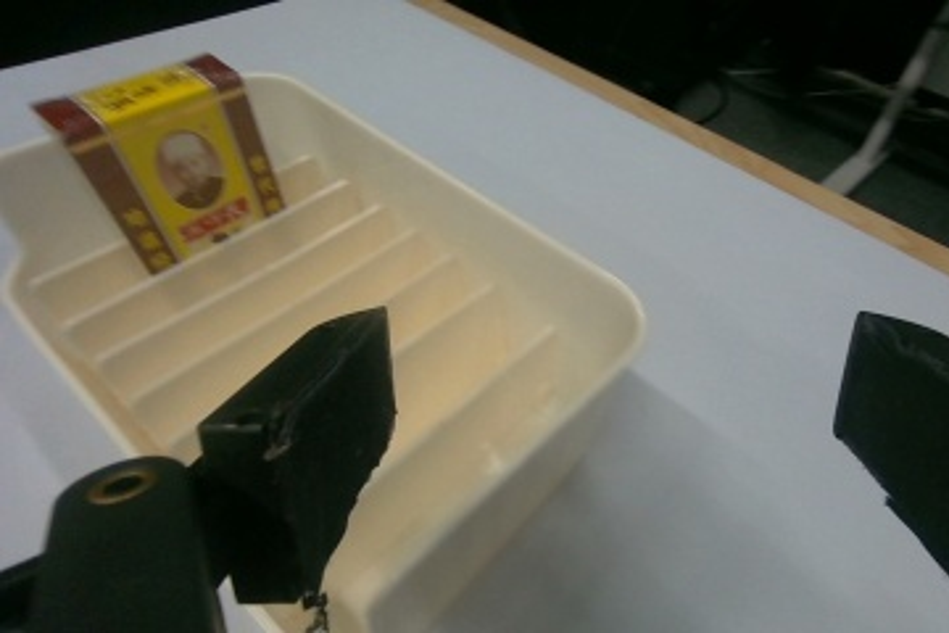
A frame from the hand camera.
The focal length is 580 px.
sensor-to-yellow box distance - 19.4 centimeters
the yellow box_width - 5.7 centimeters
